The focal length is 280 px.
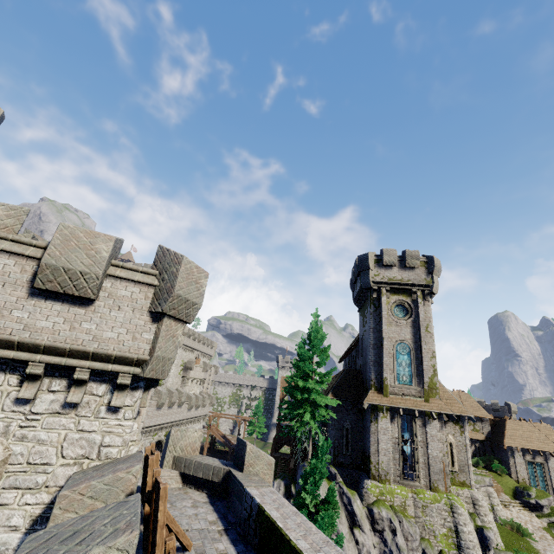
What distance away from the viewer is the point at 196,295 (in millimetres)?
8898

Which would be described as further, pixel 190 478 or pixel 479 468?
pixel 479 468

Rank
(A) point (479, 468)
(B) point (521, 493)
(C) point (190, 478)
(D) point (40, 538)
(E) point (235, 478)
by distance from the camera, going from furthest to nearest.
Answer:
1. (A) point (479, 468)
2. (B) point (521, 493)
3. (C) point (190, 478)
4. (E) point (235, 478)
5. (D) point (40, 538)

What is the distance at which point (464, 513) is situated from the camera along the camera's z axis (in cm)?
2008

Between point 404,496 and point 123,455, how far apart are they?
22.8 meters

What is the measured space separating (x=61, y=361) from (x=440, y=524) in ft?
87.8

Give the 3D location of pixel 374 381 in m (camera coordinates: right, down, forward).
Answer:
(8.76, 9.38, 24.92)

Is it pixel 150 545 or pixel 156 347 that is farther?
pixel 156 347

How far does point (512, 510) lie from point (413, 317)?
81.5 ft

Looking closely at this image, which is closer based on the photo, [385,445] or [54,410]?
[54,410]

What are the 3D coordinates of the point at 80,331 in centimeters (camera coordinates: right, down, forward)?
(-516, 142, 726)

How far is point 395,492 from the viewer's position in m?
21.2

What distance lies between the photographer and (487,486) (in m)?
28.6

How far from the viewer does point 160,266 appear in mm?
8625

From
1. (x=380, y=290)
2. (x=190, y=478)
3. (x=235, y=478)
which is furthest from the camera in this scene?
(x=380, y=290)

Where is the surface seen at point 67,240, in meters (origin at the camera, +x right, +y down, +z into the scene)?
(-5.54, -0.97, 7.31)

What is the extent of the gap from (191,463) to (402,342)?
69.6 feet

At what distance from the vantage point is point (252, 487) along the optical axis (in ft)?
29.1

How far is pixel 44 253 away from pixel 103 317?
213 centimetres

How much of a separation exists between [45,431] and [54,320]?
8.79 ft

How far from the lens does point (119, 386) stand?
295 inches

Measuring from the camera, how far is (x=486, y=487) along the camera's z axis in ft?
93.4

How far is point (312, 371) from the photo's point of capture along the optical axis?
24.4m
